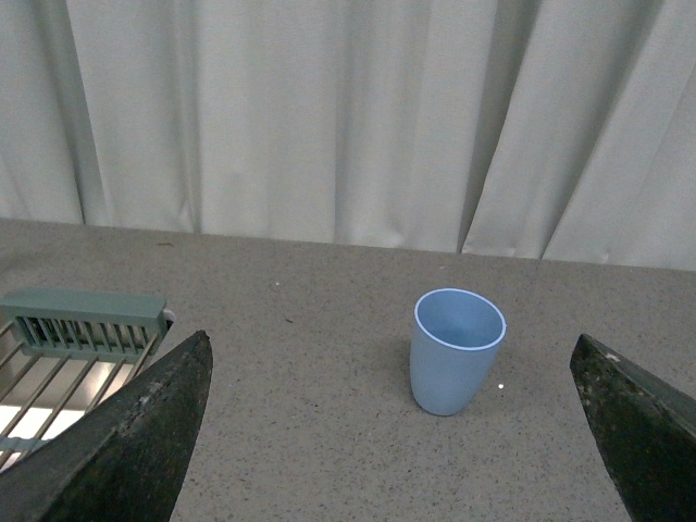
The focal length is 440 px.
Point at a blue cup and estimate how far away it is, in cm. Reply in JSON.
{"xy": [457, 349], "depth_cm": 33.8}
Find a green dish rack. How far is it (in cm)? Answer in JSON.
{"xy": [67, 338], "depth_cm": 49.5}
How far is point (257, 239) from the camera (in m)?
0.65
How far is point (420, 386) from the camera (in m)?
0.40
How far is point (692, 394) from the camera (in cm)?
45.8
